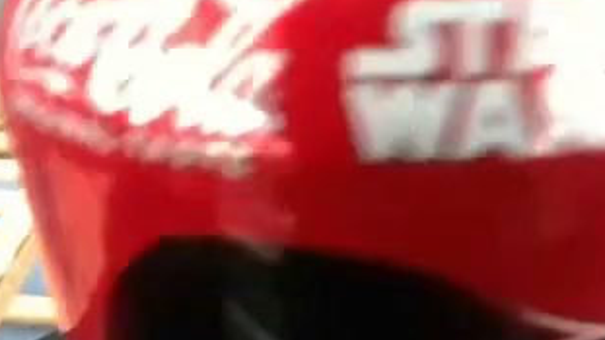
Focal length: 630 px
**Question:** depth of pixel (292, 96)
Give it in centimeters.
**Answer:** It's 4.9 centimeters away.

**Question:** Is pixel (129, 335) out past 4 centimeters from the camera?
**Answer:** Yes.

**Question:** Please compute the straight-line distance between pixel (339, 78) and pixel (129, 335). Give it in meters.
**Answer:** About 0.032 meters, straight-line.

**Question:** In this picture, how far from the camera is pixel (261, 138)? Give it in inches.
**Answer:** 1.9 inches from the camera.

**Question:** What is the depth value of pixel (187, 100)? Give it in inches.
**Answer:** I'd say 2.0 inches.

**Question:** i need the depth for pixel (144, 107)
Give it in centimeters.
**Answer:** 5.1 centimeters, roughly.

